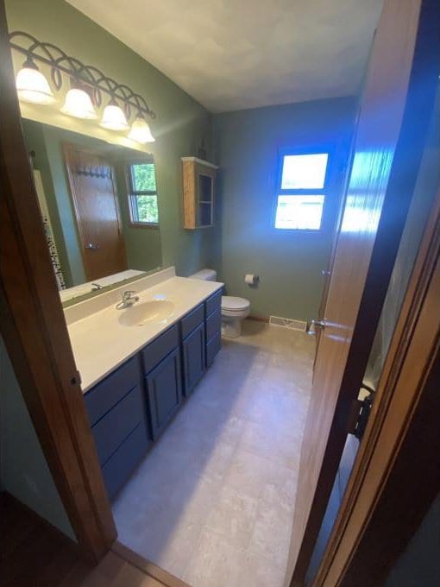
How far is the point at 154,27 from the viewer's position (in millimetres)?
1410

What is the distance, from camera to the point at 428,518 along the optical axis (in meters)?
0.40

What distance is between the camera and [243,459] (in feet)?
4.88

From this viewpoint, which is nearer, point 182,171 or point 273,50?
point 273,50

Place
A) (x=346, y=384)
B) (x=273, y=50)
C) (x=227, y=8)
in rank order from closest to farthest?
(x=346, y=384)
(x=227, y=8)
(x=273, y=50)

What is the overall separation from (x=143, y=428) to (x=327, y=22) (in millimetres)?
2557

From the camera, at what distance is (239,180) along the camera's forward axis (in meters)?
2.79

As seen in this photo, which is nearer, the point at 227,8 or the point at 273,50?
the point at 227,8

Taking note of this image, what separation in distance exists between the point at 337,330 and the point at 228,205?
8.28ft

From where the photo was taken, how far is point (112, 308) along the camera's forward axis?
5.46 feet

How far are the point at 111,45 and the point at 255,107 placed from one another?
1.50 metres

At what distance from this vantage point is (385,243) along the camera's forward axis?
15.7 inches

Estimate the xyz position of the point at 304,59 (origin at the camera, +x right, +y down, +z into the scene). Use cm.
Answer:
(60, -166, 170)

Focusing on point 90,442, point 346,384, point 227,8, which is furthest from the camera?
point 227,8

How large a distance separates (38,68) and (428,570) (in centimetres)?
205

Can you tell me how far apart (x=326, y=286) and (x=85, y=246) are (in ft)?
5.95

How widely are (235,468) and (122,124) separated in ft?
7.33

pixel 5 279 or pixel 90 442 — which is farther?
pixel 90 442

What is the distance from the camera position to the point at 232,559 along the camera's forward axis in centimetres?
107

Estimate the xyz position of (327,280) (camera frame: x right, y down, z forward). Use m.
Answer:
(0.89, -0.11, 1.98)

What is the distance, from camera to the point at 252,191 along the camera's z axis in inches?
109

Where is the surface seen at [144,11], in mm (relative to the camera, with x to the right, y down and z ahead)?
(-410, -1530, 1300)

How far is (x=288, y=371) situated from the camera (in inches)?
89.1
